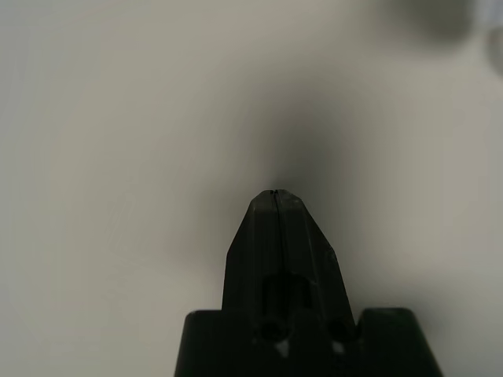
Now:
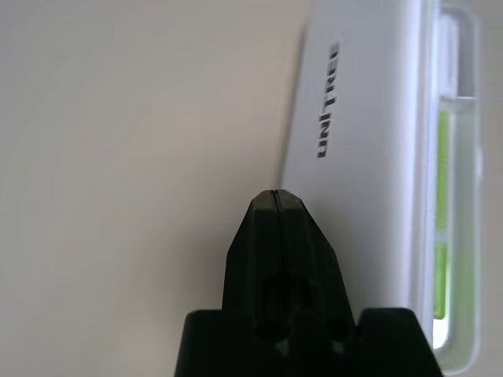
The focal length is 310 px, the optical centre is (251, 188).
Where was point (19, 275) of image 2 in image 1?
out of view
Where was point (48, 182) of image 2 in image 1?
out of view
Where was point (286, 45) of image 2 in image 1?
out of view
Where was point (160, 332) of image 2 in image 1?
[329, 48]
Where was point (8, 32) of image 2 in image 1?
out of view
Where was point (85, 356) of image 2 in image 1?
[227, 69]
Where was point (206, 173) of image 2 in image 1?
out of view
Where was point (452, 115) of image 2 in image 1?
out of view
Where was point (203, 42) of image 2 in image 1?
out of view
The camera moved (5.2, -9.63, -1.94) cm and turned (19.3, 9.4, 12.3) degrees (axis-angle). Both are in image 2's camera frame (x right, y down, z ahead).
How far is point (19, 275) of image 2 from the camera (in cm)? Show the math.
Match in image 1: out of view, so can't triangulate
Estimated depth ≈ 19.6 cm
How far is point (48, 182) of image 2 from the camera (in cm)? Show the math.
Match in image 1: out of view, so can't triangulate
Estimated depth ≈ 21.2 cm
